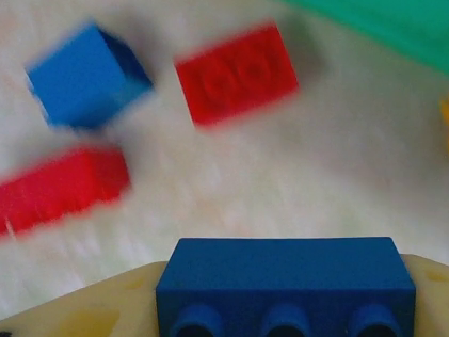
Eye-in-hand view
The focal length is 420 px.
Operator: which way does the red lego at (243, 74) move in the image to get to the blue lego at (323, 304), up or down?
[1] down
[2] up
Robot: 1
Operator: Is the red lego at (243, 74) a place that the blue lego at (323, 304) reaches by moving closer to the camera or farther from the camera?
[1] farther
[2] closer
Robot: 1
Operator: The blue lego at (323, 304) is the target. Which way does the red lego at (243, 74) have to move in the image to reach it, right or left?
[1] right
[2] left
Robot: 1
